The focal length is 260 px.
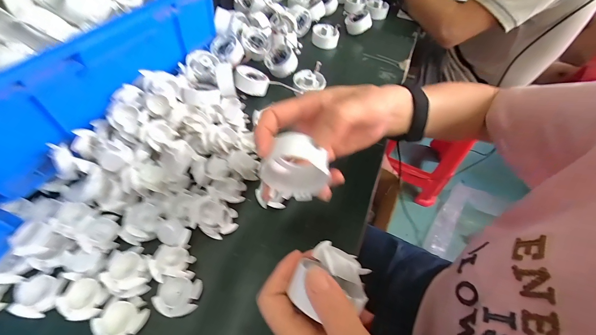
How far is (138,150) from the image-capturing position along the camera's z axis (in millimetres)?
315

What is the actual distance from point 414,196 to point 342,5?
909mm

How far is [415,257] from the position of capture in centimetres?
48.9

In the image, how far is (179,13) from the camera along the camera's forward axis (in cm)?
38.6

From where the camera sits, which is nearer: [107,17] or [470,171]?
[107,17]

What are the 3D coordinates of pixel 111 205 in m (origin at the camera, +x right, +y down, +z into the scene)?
(-0.209, 0.042, 0.286)

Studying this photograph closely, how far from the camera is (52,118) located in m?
0.288

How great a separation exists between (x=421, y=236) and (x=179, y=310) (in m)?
1.042

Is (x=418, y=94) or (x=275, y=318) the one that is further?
(x=418, y=94)

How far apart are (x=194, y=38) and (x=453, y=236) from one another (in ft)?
3.907

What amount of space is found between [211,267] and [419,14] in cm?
69.5

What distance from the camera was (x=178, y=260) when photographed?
0.271 metres

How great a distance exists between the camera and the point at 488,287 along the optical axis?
0.234 meters

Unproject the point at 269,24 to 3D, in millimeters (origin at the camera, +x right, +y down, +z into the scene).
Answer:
(-55, -278, 496)

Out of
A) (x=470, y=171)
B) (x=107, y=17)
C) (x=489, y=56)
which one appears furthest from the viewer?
(x=470, y=171)

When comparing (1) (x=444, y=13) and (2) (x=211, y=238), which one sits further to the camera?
(1) (x=444, y=13)

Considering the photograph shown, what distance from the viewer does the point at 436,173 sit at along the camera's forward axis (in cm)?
105.9

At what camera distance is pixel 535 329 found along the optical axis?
0.627 ft

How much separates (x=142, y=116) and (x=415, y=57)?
2.726 ft

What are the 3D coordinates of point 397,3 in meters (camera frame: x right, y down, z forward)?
(0.250, -0.412, 0.641)

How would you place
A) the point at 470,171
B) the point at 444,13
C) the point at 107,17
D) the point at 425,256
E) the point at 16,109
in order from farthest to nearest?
1. the point at 470,171
2. the point at 444,13
3. the point at 425,256
4. the point at 107,17
5. the point at 16,109

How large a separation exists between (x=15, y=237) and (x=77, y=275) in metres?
0.070

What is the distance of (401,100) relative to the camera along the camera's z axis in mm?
257
